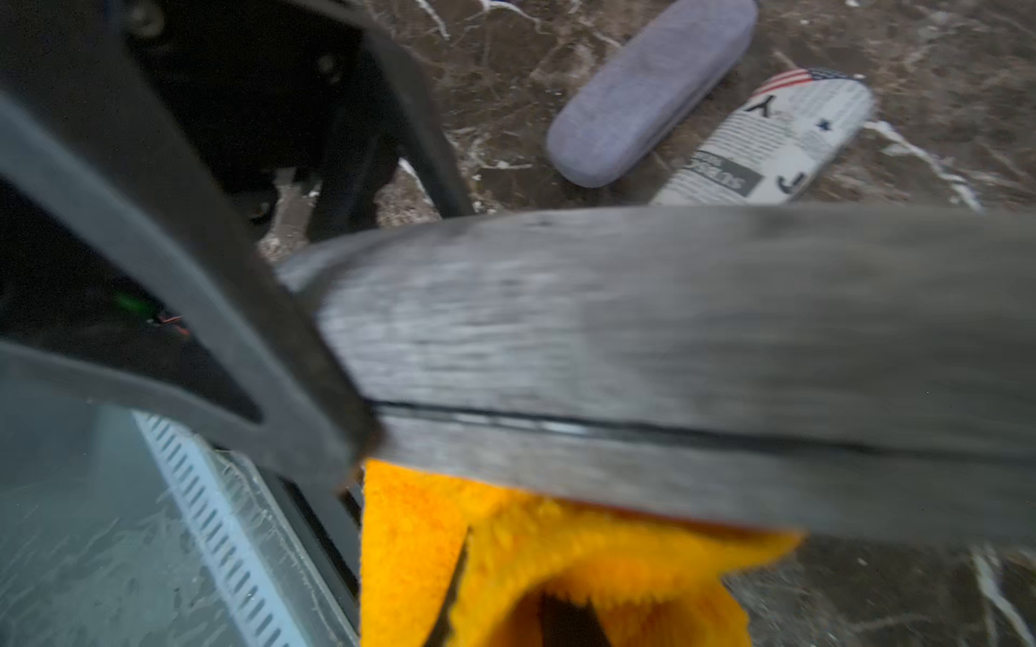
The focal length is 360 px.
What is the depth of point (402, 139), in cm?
10.5
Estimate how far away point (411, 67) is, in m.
0.106
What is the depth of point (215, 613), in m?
0.262
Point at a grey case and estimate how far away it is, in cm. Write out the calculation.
Pixel: (638, 97)
Opposite edges: (621, 49), (685, 116)
Size in pixels = √((685 − 621)² + (116 − 49)²) = 93 px
Physical size ≈ 6.2 cm
Distance from the camera = focal length × physical size / size in pixels = 360 × 6.2 / 93 = 24.0 cm
